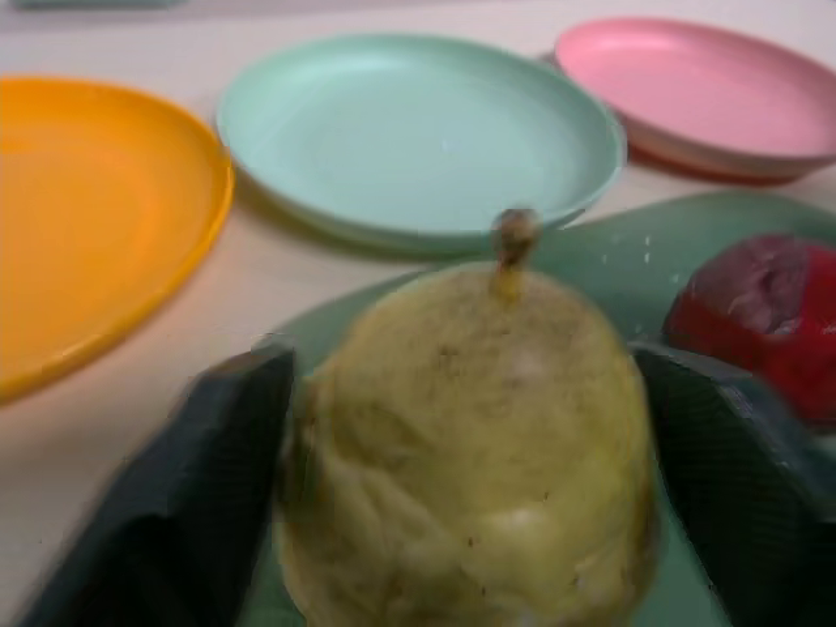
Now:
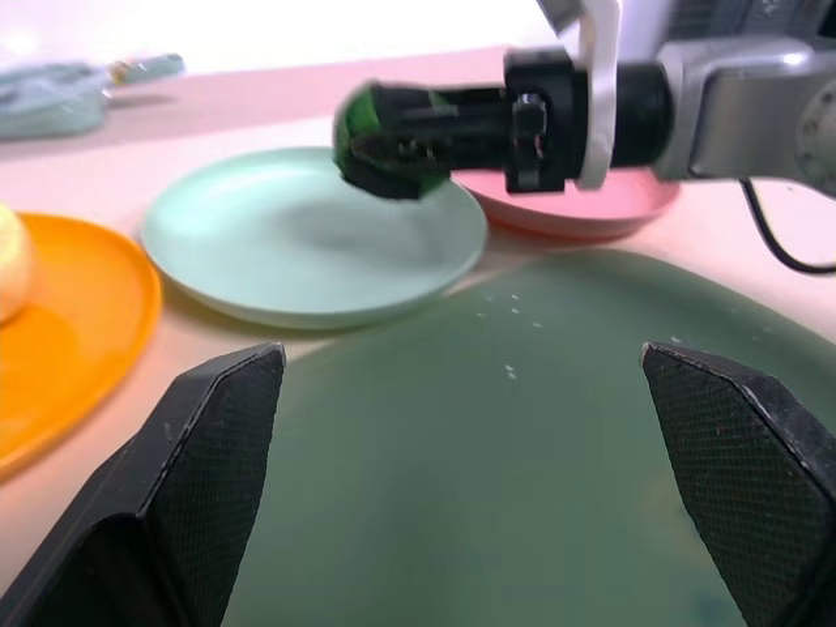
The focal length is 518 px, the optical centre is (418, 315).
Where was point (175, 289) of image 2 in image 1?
[251, 187]
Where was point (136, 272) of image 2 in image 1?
[209, 161]
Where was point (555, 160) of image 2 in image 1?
moved
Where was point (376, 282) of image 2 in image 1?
[481, 203]
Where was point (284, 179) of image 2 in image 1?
[381, 70]
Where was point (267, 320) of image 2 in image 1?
[351, 234]
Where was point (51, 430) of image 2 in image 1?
[101, 334]
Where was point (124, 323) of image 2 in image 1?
[191, 219]
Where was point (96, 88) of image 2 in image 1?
out of view
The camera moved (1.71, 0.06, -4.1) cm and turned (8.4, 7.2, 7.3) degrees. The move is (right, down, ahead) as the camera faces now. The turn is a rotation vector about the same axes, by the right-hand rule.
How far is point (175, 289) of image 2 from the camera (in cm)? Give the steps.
In image 1: (251, 187)
Lens distortion: small
Without the rotation = (251, 187) rotated by (-8.4, -7.2, -7.3) degrees = (170, 288)
Parallax in x = 170 - 175 = -5 px, too small to triangulate
Depth: about 26.8 cm
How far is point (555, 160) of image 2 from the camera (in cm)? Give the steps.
In image 1: it moved, so can't triangulate
Depth: about 23.5 cm
